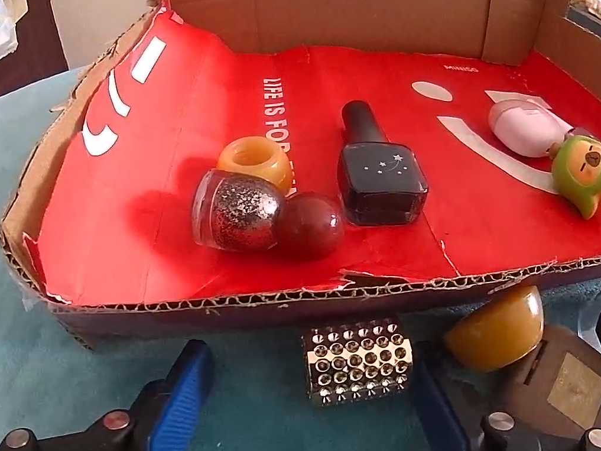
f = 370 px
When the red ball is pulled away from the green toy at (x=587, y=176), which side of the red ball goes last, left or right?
right
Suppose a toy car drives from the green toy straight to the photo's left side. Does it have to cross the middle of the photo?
yes
